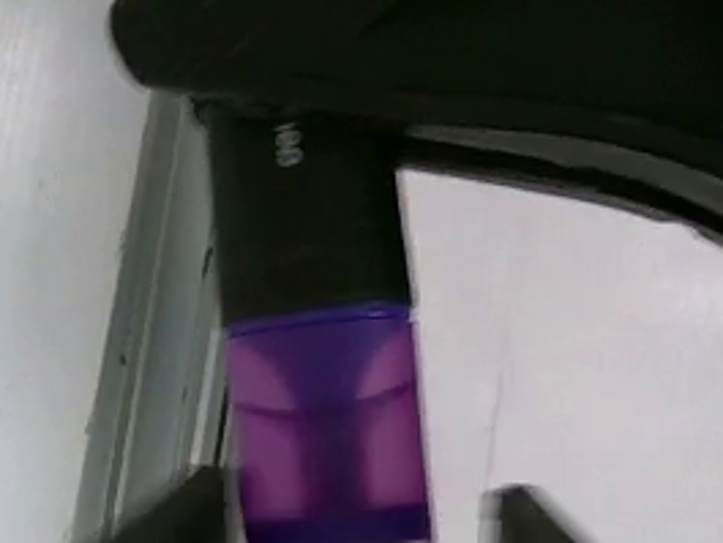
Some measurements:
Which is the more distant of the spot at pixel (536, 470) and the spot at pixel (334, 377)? The spot at pixel (536, 470)
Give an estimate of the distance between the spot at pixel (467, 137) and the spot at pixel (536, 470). Roughly 41.8 centimetres
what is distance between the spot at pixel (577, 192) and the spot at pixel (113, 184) Roughly 23.9 centimetres
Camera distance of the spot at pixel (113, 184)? Roughly 36.4 centimetres
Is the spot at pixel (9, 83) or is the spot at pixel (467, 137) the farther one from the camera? The spot at pixel (9, 83)
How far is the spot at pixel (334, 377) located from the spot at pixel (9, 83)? Roughly 23.5 centimetres
